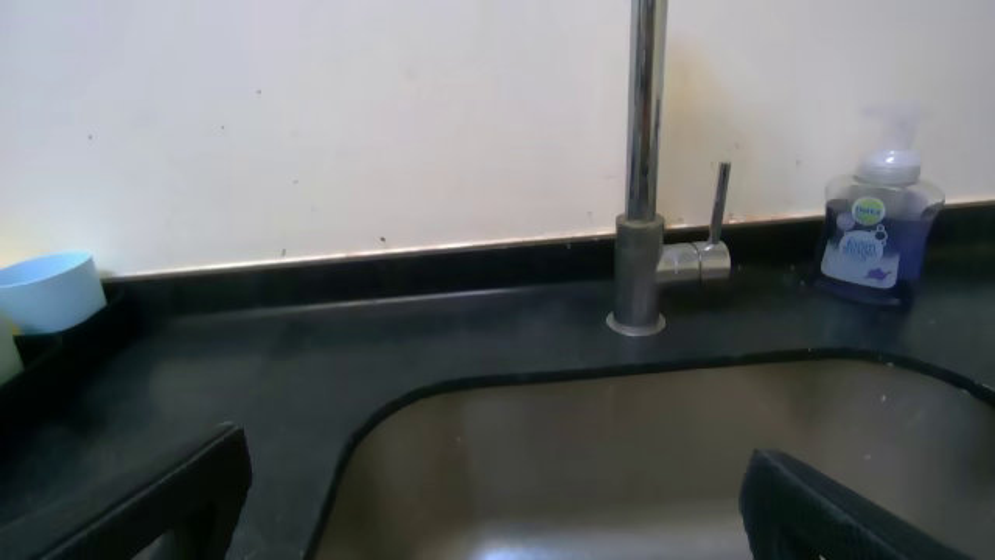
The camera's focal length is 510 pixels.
When the gripper slides sideways to push the faucet, which side of the gripper trails, left or right, from the camera's view?
[a] right [b] left

[b]

In a top-bottom mirrored copy of this photo, which side shows the faucet, left or right?
[a] left [b] right

[b]

